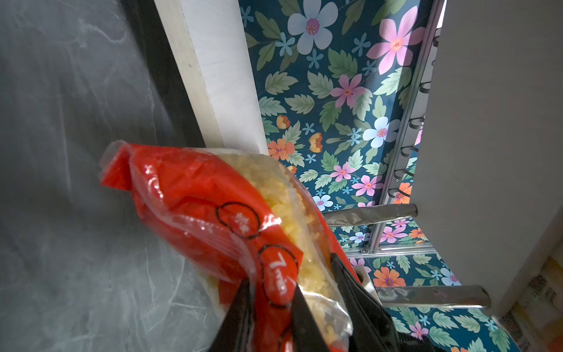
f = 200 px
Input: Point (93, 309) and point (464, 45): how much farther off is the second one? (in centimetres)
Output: around 12.4 cm
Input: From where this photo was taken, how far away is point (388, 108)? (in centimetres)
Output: around 46.7 cm
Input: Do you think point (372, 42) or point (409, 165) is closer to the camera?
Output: point (372, 42)
